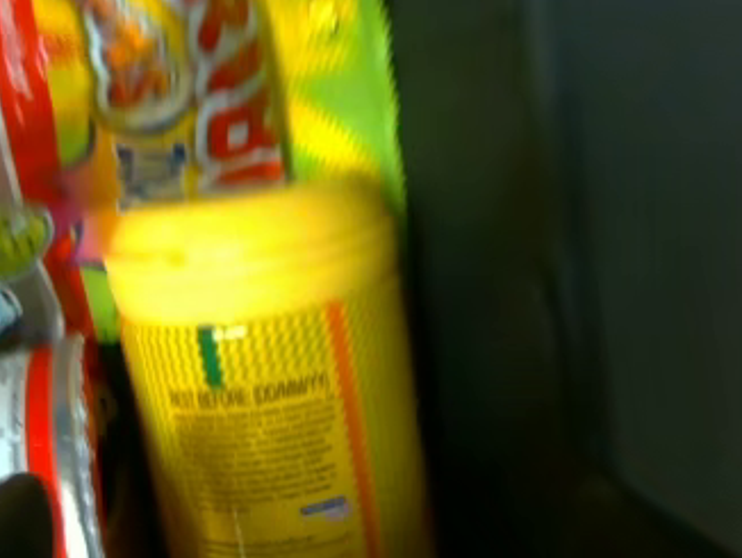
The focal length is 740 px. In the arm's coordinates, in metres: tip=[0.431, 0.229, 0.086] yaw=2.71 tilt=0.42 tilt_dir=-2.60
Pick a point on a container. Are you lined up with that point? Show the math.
Container: at (253, 276)
Spot straight below the gripper: (254, 447)
Offset right in the picture ≈ 0.000 m
Offset up in the picture ≈ 0.030 m
Picture right, in the arm's axes = (cos(yaw), sin(yaw)) = (cos(2.71), sin(2.71)) = (-0.908, 0.418)
Picture up, in the arm's axes = (-sin(yaw), cos(yaw)) = (-0.418, -0.908)
Move = offset right × picture right + offset up × picture up = 0.000 × (-0.908, 0.418) + 0.030 × (-0.418, -0.908) = (-0.013, -0.027) m
New position = tip + move = (0.431, 0.229) + (-0.013, -0.027) = (0.418, 0.202) m
Distance to move = √((-0.013)² + (-0.027)²) = 0.030 m
Lined up (within 0.02 m)? 0.030 ≥ 0.02, so no
